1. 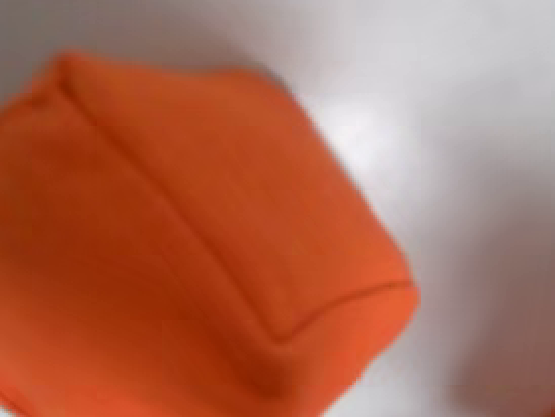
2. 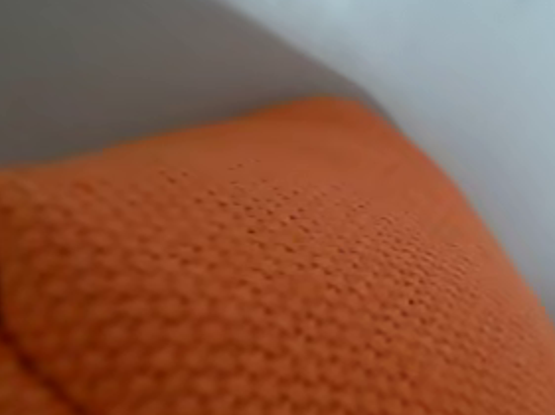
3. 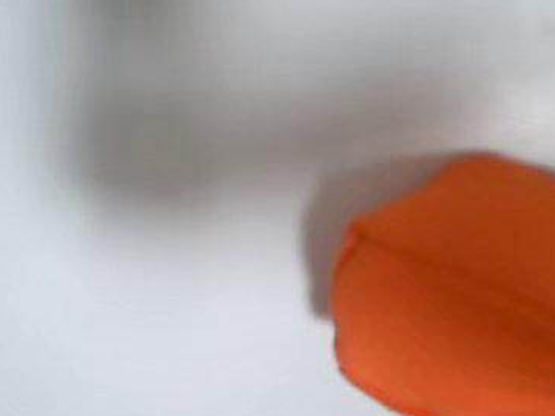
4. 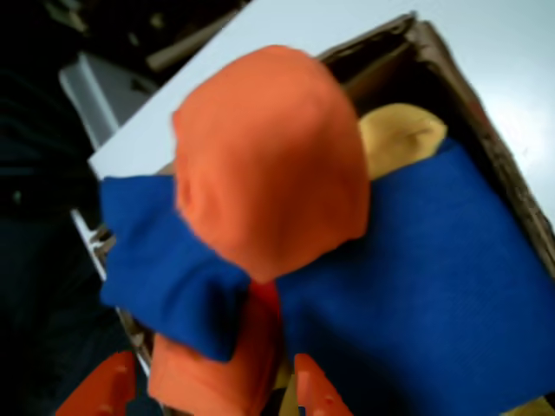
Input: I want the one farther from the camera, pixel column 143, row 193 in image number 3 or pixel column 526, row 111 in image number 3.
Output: Pixel column 143, row 193 in image number 3
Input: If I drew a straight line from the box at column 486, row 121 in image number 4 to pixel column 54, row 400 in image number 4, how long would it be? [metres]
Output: About 0.475m
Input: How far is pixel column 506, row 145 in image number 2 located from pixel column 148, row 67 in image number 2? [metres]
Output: About 0.040m
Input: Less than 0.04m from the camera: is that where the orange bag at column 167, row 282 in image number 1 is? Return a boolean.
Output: False
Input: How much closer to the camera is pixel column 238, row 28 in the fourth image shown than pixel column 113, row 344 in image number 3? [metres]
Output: 0.033m
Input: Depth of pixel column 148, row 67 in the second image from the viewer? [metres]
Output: About 0.064m
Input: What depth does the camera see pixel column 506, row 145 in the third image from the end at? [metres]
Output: About 0.078m
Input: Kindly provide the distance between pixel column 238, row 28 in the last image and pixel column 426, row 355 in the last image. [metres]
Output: About 0.216m
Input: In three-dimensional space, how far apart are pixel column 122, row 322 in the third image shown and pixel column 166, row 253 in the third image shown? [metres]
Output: About 0.043m
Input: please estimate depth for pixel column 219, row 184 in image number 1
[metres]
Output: About 0.105m
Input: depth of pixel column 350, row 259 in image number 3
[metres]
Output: About 0.160m
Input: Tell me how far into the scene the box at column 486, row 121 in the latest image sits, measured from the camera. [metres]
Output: About 0.108m
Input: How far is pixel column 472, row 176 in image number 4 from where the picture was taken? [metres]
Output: About 0.111m
